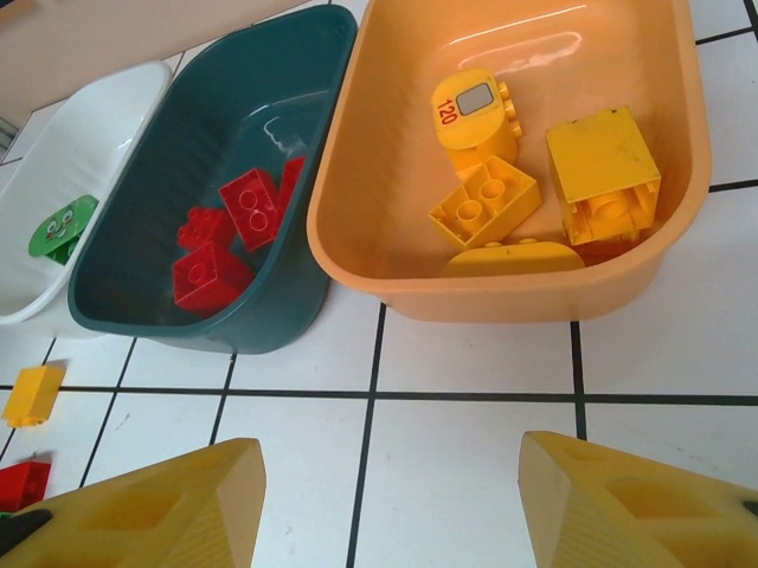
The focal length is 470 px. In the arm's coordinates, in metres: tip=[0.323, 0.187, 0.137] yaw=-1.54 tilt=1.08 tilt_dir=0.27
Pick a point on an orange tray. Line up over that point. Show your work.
Orange tray: at (357, 253)
Where the gripper would land: (513, 523)
Error right in the image: about -0.055 m
Error up in the image: about 0.130 m
Image right, in the arm's axes = (cos(yaw), sin(yaw)) = (cos(-1.54), sin(-1.54)) = (0.031, -1.000)
Image up, in the arm's axes = (-sin(yaw), cos(yaw)) = (1.000, 0.031)
Move = error right * image right + error up * image up = -0.055 * (0.031, -1.000) + 0.130 * (1.000, 0.031) = (0.128, 0.059) m
Target = tip + move = (0.323, 0.187) + (0.128, 0.059) = (0.451, 0.246) m
Length of the move = sqrt(0.128^2 + 0.059^2) = 0.141 m
Lined up before moving (within 0.02 m)? 0.141 >= 0.02, so no
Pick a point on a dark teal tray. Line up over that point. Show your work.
Dark teal tray: at (179, 155)
Where the gripper would land: (513, 523)
Error right in the image: about -0.201 m
Error up in the image: about 0.260 m
Image right, in the arm's axes = (cos(yaw), sin(yaw)) = (cos(-1.54), sin(-1.54)) = (0.031, -1.000)
Image up, in the arm's axes = (-sin(yaw), cos(yaw)) = (1.000, 0.031)
Move = error right * image right + error up * image up = -0.201 * (0.031, -1.000) + 0.260 * (1.000, 0.031) = (0.254, 0.209) m
Target = tip + move = (0.323, 0.187) + (0.254, 0.209) = (0.577, 0.396) m
Length of the move = sqrt(0.254^2 + 0.209^2) = 0.329 m
Lined up before moving (within 0.02 m)? 0.329 >= 0.02, so no
